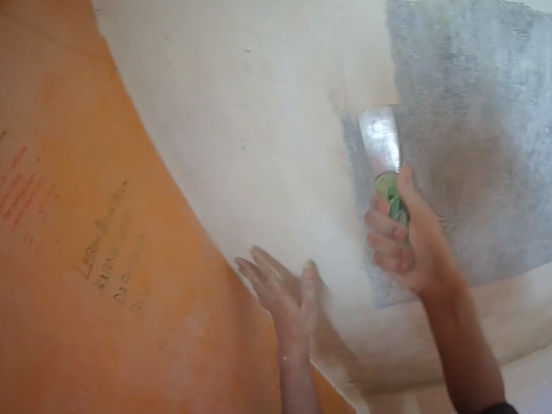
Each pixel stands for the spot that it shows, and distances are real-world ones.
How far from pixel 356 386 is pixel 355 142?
1.048 metres

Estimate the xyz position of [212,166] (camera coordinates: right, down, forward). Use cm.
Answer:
(-8.3, -5.3, 34.5)

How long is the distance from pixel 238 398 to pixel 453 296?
344mm

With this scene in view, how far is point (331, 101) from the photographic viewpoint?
0.280m

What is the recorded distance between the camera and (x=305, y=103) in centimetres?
28.5

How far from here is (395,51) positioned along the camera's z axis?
0.232 m

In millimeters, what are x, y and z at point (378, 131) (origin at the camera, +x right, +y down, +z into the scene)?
(110, -87, 281)

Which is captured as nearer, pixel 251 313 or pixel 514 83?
pixel 514 83

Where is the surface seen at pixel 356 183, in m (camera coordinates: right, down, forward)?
(0.105, -0.032, 0.346)

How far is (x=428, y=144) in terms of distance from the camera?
29.4cm

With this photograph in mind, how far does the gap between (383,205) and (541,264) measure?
21.26 inches

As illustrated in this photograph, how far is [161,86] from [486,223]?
1.689 feet

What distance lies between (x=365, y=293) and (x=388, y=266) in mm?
270

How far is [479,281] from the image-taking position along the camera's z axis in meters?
0.462

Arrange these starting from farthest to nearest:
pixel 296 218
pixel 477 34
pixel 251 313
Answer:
pixel 251 313 → pixel 296 218 → pixel 477 34

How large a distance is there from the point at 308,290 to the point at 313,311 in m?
0.035

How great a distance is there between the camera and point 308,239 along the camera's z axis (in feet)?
1.399

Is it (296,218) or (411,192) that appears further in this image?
(296,218)

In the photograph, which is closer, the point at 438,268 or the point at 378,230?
the point at 438,268

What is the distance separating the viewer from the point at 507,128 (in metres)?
0.251

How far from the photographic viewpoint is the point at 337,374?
815mm

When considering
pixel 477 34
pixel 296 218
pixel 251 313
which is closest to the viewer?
pixel 477 34

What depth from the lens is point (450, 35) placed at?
0.204 m
